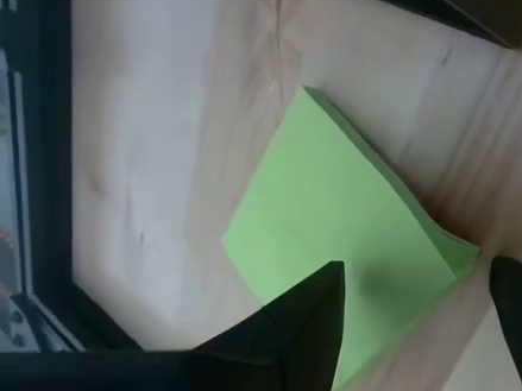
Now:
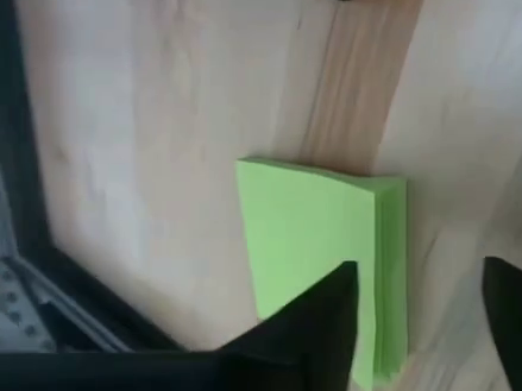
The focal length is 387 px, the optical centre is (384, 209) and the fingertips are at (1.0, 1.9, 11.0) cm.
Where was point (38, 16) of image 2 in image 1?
[92, 21]
